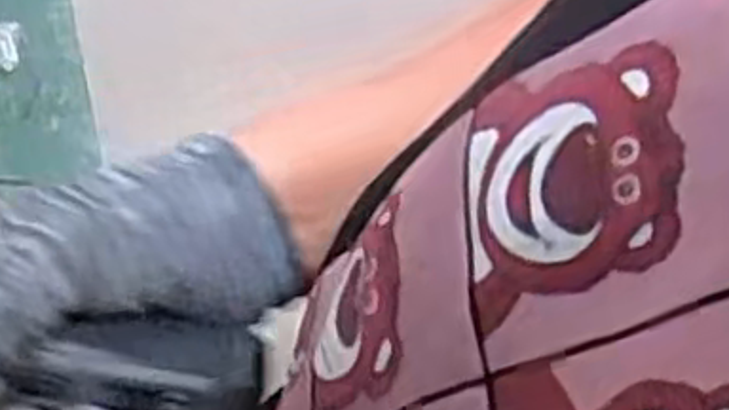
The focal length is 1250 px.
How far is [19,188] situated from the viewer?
5.099 ft

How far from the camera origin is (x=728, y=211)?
22.6 cm

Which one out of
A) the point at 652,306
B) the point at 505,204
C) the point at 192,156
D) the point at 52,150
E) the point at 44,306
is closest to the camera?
the point at 652,306

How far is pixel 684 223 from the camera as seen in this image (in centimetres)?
23.1

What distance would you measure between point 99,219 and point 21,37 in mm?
1371

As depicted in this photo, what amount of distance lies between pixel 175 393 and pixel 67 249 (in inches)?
2.07

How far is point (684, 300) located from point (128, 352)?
0.18 m

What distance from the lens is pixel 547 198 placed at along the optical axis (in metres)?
0.25

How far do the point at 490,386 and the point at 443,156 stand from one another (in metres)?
0.06

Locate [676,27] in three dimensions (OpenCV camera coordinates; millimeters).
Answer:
(59, -34, 243)

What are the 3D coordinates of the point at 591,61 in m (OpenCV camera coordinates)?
(0.046, -0.029, 0.257)

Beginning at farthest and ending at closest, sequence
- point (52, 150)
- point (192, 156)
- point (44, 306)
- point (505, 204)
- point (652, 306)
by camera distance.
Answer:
1. point (52, 150)
2. point (192, 156)
3. point (44, 306)
4. point (505, 204)
5. point (652, 306)

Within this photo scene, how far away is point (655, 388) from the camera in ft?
0.73

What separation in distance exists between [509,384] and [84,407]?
0.506 ft

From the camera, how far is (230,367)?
1.193 ft

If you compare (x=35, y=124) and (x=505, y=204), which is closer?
(x=505, y=204)

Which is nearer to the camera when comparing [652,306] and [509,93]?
[652,306]

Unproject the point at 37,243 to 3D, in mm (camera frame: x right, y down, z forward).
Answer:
(-91, 11, 342)

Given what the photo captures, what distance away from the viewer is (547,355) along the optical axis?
241 millimetres

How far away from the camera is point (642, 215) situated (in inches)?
9.37

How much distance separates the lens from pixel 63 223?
34.9 centimetres

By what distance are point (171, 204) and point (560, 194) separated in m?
0.14

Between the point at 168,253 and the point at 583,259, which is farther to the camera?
the point at 168,253
